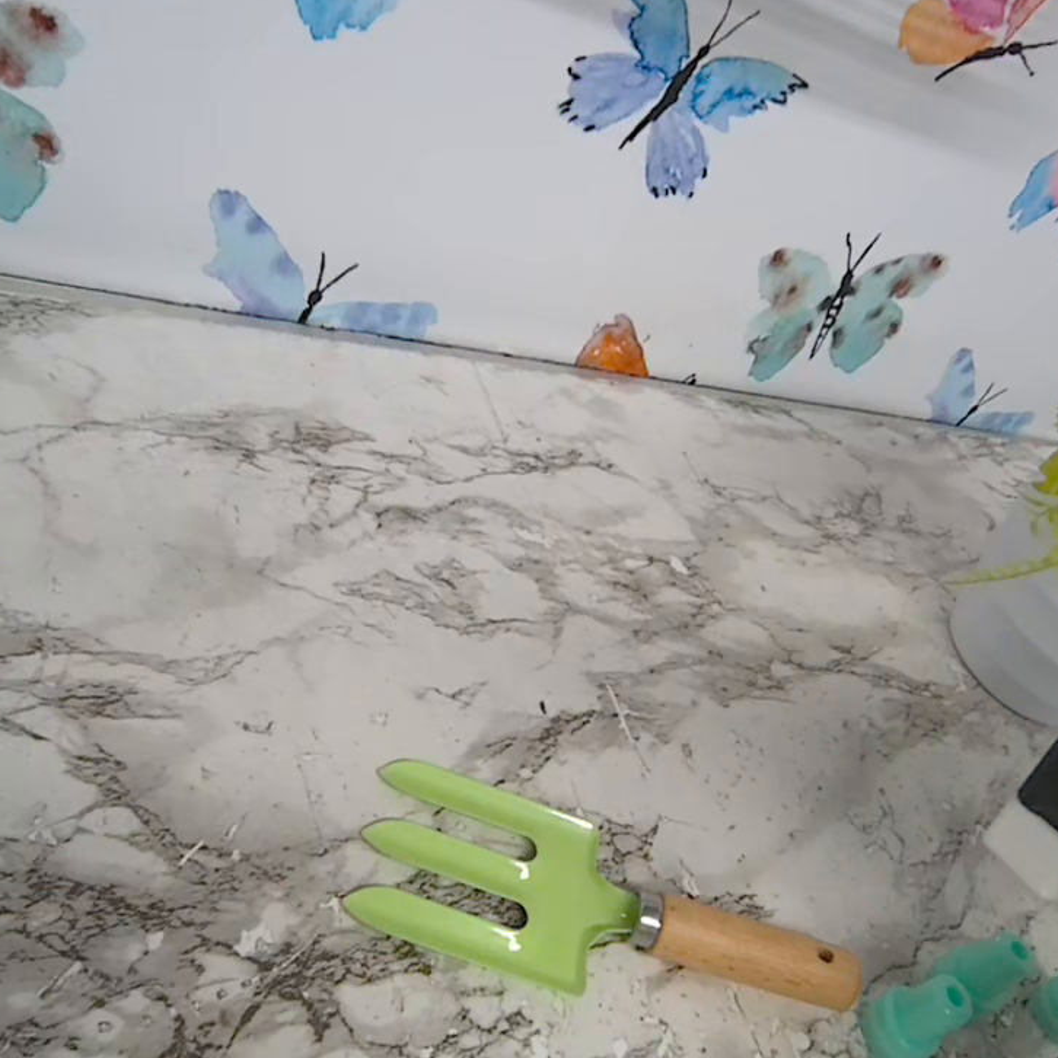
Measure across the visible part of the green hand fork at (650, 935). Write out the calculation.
Actual size ≈ 18.8 cm
Opposite edges: (364, 833), (849, 1006)
Apparent size = √((849 - 364)² + (1006 - 833)²) = 515 px
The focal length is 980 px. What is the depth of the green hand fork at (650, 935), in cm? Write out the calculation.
Distance from the camera = focal length · actual size / apparent size = 980 · 18.8 / 515 = 35.8 cm
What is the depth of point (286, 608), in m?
0.398
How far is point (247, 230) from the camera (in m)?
0.492
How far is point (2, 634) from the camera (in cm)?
34.4
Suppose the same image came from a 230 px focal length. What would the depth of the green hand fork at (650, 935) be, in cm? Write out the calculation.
Distance from the camera = focal length · actual size / apparent size = 230 · 18.8 / 515 = 8.4 cm
